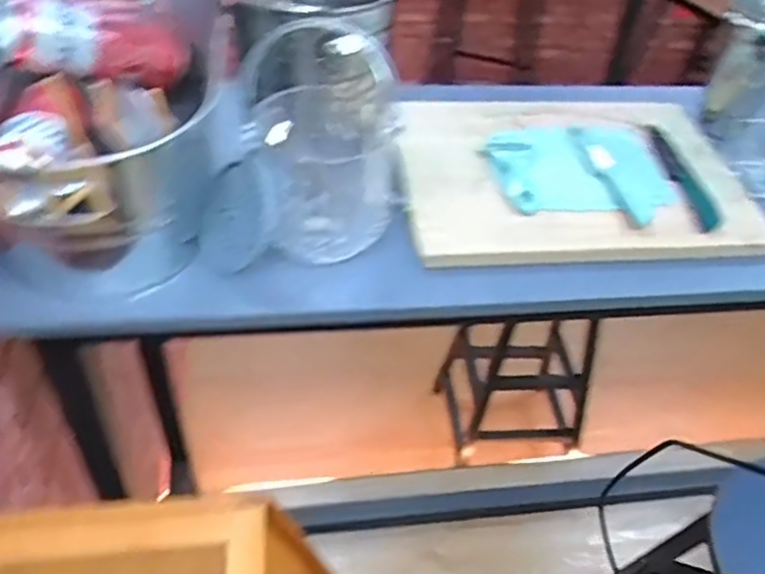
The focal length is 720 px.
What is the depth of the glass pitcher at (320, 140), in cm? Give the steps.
Endpoints: (309, 19), (353, 258)
Real size: about 22.0 cm
Size in the image = sqrt((353 - 309)^2 + (258 - 19)^2) = 243 px
Distance from the camera = focal length * real size / size in the image = 720 * 22.0 / 243 = 65.2 cm
